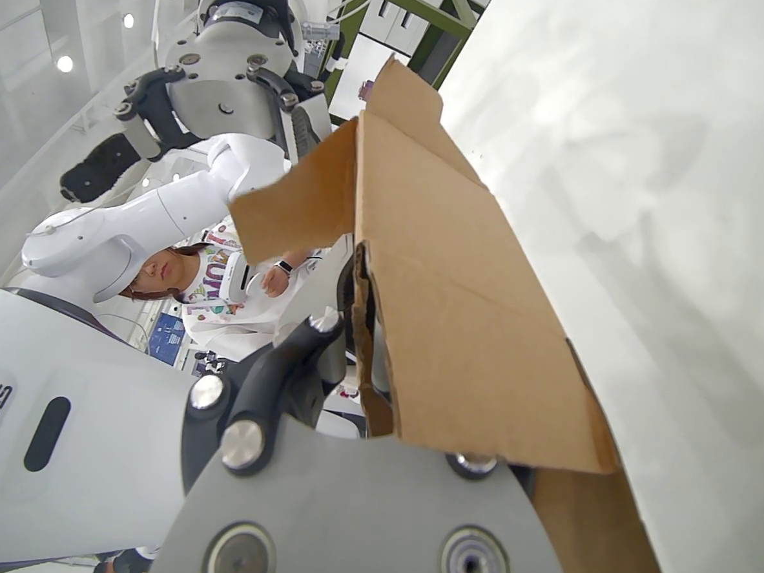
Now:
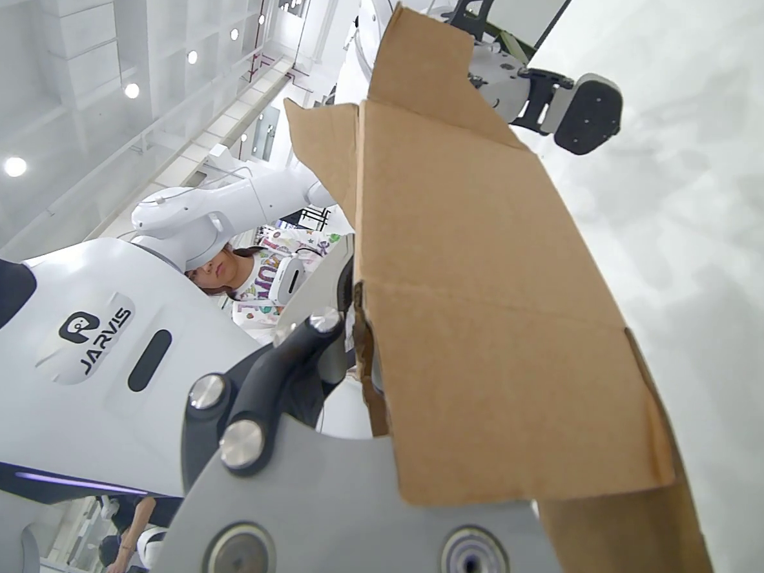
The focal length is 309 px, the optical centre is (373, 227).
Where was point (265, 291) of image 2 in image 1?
[214, 290]
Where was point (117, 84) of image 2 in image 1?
[48, 58]
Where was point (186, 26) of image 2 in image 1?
out of view
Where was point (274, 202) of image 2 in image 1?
[189, 213]
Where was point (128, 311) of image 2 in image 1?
[9, 387]
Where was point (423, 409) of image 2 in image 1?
moved
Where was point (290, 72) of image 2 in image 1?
hidden
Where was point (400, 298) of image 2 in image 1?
moved
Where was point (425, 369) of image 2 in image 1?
moved
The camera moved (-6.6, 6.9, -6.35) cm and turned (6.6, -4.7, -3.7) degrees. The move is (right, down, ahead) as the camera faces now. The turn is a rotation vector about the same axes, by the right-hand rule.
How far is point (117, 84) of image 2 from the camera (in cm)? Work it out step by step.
Match in image 1: (48, 58)
Lens distortion: too large to triangulate
Depth by eye ≈ 410.9 cm
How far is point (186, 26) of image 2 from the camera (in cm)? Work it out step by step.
Match in image 1: out of view, so can't triangulate
Depth by eye ≈ 462.1 cm
